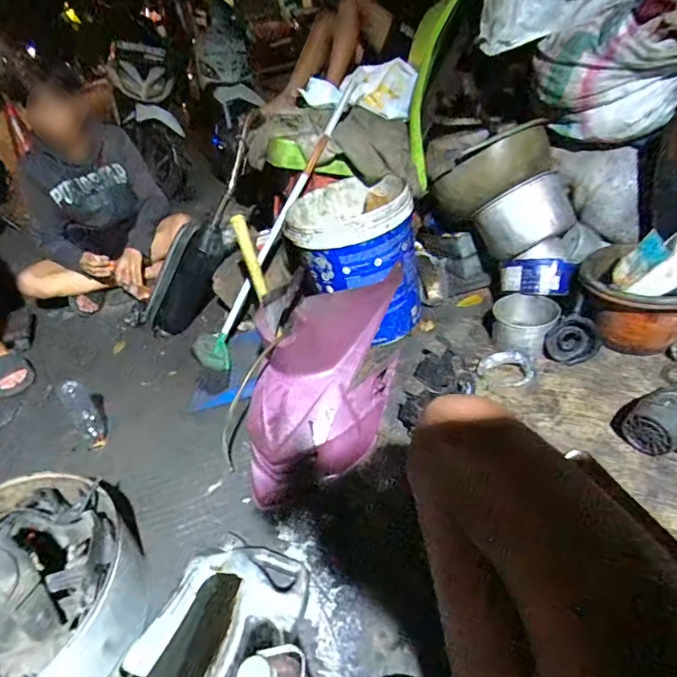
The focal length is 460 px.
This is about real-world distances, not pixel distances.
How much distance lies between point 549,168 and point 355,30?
44.47 inches

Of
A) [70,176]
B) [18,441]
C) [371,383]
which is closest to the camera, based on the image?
[371,383]

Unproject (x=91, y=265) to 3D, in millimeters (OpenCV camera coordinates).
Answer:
(-833, -245, 1521)

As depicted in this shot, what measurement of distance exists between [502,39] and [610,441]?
93.3 cm

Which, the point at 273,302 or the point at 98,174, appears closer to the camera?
the point at 273,302

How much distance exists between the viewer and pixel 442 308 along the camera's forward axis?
4.160ft

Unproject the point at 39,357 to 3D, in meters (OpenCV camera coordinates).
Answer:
(-1.007, 0.063, 1.505)

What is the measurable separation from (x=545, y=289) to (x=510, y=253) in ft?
0.400

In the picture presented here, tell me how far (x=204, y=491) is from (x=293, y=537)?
0.232 m

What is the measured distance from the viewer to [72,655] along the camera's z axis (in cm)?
62.6

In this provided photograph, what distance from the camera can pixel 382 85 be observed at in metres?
1.279

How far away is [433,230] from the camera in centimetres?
134.6

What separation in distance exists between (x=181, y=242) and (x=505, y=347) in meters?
0.924

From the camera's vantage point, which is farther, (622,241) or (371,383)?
(622,241)

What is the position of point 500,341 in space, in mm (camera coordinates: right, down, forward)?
(381, 7, 1095)

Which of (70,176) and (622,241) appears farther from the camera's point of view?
(70,176)

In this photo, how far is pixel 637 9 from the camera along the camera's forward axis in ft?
3.555

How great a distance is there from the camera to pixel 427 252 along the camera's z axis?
4.743 ft

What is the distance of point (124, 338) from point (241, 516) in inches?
35.70

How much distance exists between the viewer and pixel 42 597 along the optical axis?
0.651m

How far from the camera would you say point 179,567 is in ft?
2.690

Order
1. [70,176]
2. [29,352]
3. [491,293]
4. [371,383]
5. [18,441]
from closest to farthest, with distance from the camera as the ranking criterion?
[371,383] → [18,441] → [491,293] → [29,352] → [70,176]

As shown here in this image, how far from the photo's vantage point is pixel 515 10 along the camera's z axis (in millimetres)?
1068
